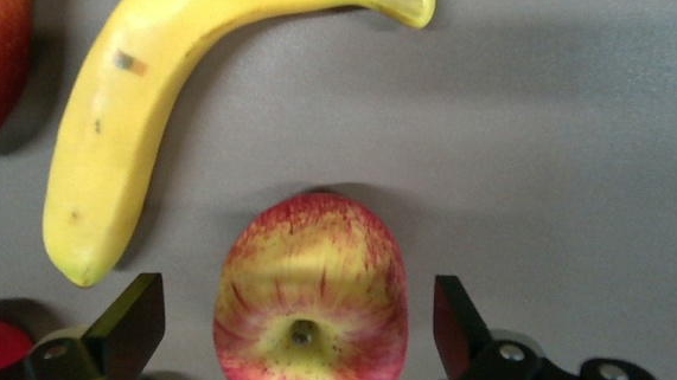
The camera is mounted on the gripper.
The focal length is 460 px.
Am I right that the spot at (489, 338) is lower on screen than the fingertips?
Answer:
yes
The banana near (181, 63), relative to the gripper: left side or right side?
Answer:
left
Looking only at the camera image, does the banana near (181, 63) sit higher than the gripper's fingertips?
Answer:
yes
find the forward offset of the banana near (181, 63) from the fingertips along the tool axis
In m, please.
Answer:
around 0.011 metres
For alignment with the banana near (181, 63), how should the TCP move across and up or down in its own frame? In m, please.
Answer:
0.043 metres to the left, 0.085 metres up
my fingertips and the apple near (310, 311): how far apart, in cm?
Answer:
around 2.6 centimetres
